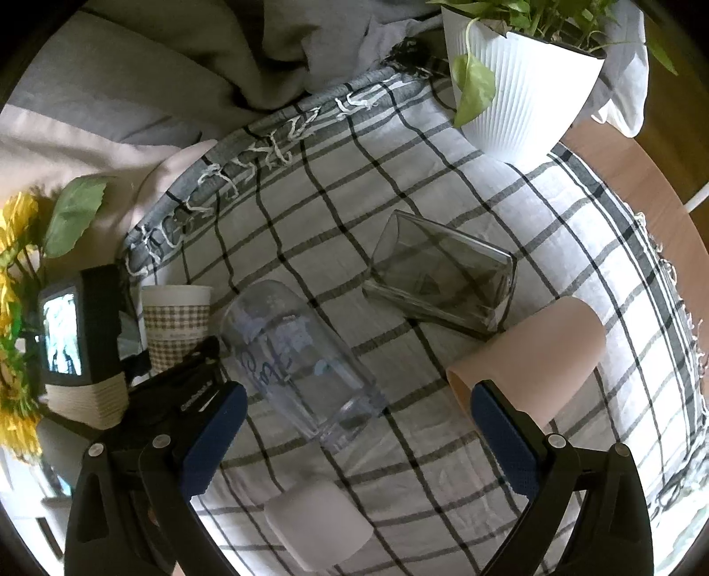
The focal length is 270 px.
pixel (371, 488) z-depth (centimeters): 19.0
distance from camera to pixel (520, 382) (centimeters): 12.6
pixel (436, 188) distance from lens (centimeters): 23.4
point-to-point distance pixel (574, 305)–pixel (409, 123) (centimeters): 25.2
viewer distance to pixel (409, 123) (centimeters): 25.7
shallower of pixel (574, 305) and pixel (350, 315): pixel (574, 305)
pixel (280, 88) camera depth (centimeters): 22.4
